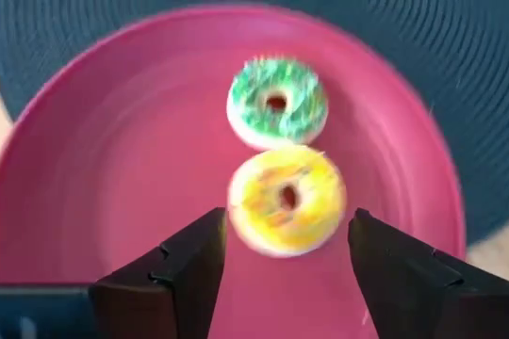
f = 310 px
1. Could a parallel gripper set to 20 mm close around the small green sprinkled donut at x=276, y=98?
Nope
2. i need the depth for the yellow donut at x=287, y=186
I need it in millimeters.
126
